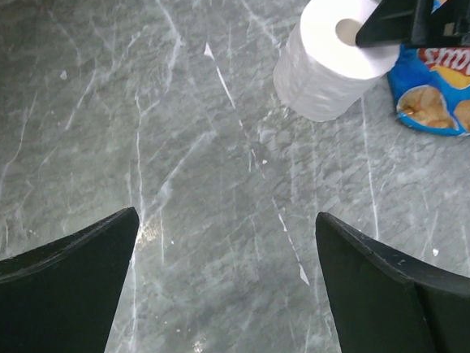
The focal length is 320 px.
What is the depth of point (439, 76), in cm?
42.7
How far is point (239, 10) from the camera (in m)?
0.44
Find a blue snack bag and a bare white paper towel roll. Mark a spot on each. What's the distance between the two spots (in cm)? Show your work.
Blue snack bag: pixel (445, 88), depth ≈ 42.6 cm
Bare white paper towel roll: pixel (322, 72), depth ≈ 32.4 cm
Offset across the image ≈ 19.5 cm
Depth offset = 42.6 - 32.4 = 10.2 cm
Distance = √(offset across the image² + depth offset²) = √(19.5² + 10.2²) = 22.0 cm
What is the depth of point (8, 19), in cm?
37.6
